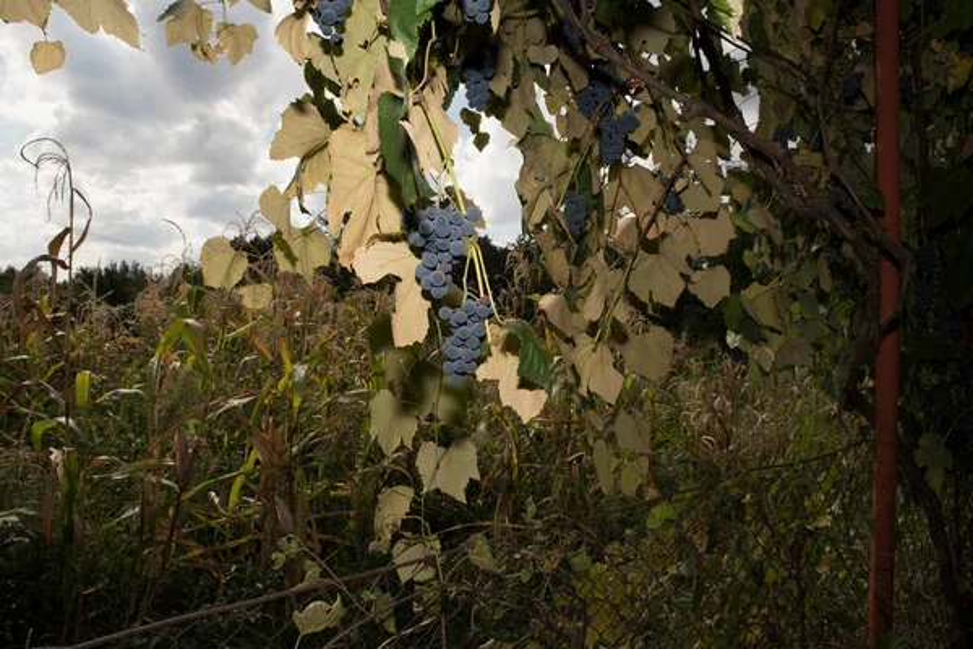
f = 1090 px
Query: If I'm looking through this camera, how far away is the yellow leaf seen at (357, 195)?
1. 1.11 m
2. 0.53 m
Result: 1.
Query: the green leaf seen at (396, 146) or the vine stem seen at (636, 252) nearer to camera
1. the green leaf
2. the vine stem
Result: 1.
Query: Measure the yellow leaf seen at (357, 195) to the vine stem seen at (636, 252), straight line.
1. 1.00 m
2. 1.92 m
3. 0.52 m
Result: 3.
Query: Depth estimate for point (513, 54), please.
1. 2.75 m
2. 1.53 m
Result: 2.
Query: Work out whether point (433, 279) or point (404, 406) is the more distant one.
1. point (433, 279)
2. point (404, 406)
Result: 2.
